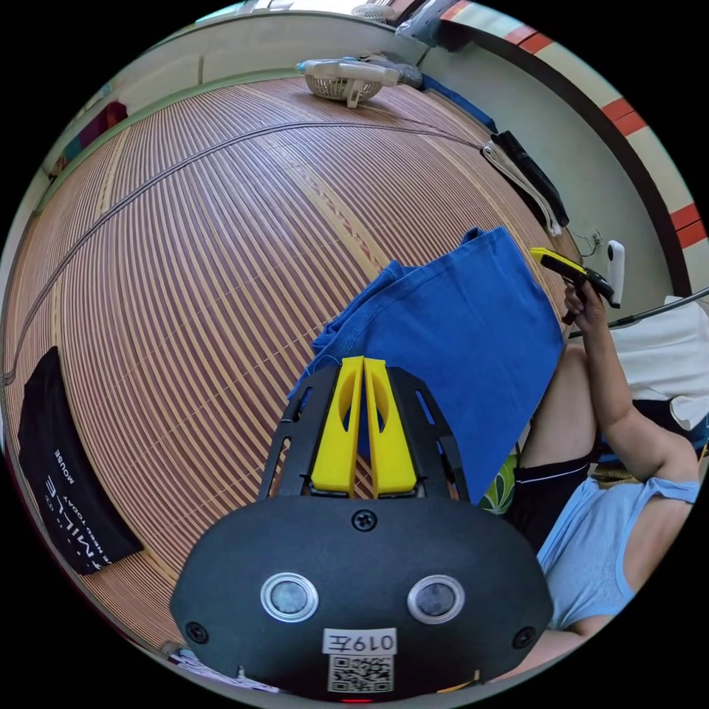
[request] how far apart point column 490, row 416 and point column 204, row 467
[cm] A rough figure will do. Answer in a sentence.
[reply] distance from point column 490, row 416 to point column 204, row 467 is roughly 45 centimetres
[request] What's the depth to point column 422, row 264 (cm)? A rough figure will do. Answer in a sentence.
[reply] Seen from the camera, point column 422, row 264 lies at a depth of 32 centimetres.
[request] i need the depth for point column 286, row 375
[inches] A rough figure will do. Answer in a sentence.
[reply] Along the camera's viewing axis, point column 286, row 375 is 9 inches out.
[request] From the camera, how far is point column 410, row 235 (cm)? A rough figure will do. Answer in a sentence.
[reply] Point column 410, row 235 is at a depth of 32 centimetres.
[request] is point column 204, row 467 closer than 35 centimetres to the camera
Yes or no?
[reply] Yes
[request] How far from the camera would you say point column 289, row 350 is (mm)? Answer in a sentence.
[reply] From the viewpoint of this photo, point column 289, row 350 is 236 millimetres away.
